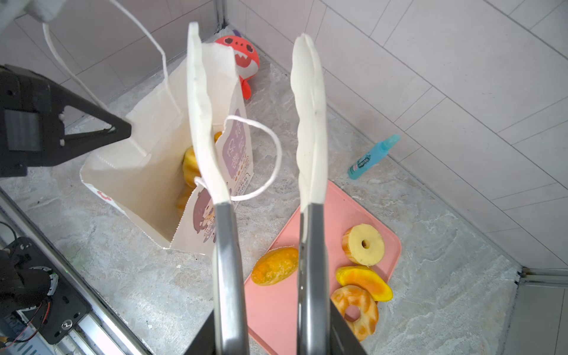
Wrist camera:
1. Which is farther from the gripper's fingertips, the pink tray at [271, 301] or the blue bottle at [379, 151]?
The blue bottle
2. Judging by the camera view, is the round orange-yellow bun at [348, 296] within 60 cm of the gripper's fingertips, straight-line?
Yes
